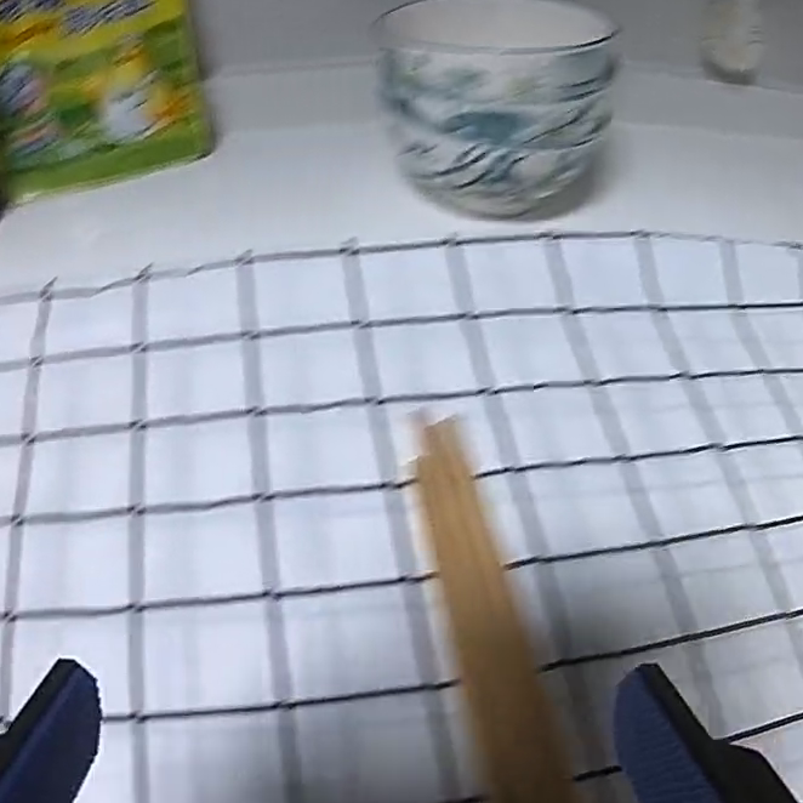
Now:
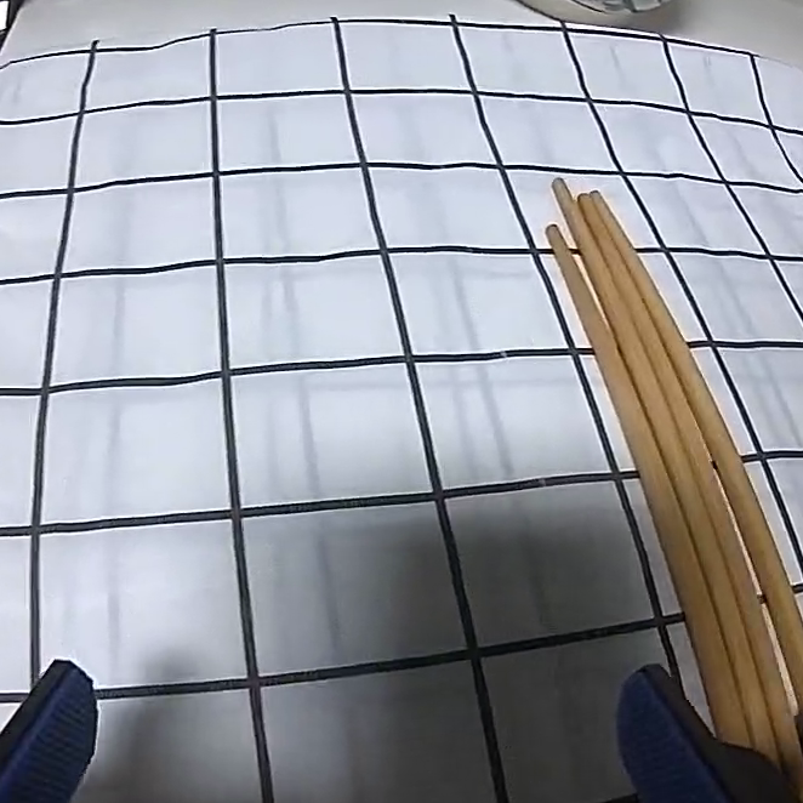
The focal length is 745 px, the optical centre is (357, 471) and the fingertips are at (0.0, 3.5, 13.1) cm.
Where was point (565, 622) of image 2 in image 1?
out of view
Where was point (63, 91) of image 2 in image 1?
[24, 337]
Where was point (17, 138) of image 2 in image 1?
out of view
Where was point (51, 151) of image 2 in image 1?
[15, 399]
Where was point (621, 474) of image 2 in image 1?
[433, 686]
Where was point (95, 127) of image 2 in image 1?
[48, 377]
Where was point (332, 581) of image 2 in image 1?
[202, 768]
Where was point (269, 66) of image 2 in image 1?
[188, 312]
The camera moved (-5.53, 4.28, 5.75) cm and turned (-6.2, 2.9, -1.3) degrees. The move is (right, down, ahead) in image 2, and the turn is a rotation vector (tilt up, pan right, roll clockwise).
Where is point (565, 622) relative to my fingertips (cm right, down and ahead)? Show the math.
Match in image 1: out of view, so can't triangulate
Depth ≈ 16.1 cm
Right of the camera ≈ 4.7 cm
Down from the camera ≈ 3.4 cm
From the fingertips = (right, down, depth) − fingertips = (4.7, 3.4, 16.1) − (0.0, 3.5, 13.1) = (4.7, -0.1, 3.0) cm
Between the fingers? no
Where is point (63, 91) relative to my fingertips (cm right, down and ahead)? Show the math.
Match in image 1: (24, 337)
Lens distortion: too large to triangulate
Depth ≈ 22.9 cm
Right of the camera ≈ -10.6 cm
Down from the camera ≈ -13.8 cm
From the fingertips = (right, down, depth) − fingertips = (-10.6, -13.8, 22.9) − (0.0, 3.5, 13.1) = (-10.6, -17.3, 9.8) cm
Between the fingers? no
